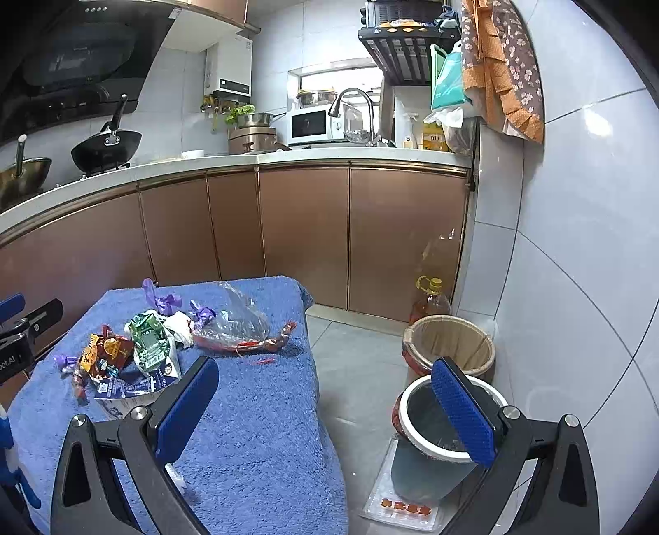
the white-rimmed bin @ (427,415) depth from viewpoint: 52 cm
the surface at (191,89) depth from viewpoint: 105 cm
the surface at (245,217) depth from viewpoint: 109 cm
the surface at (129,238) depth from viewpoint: 60 cm
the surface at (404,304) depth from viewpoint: 105 cm
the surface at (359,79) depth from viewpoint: 129 cm
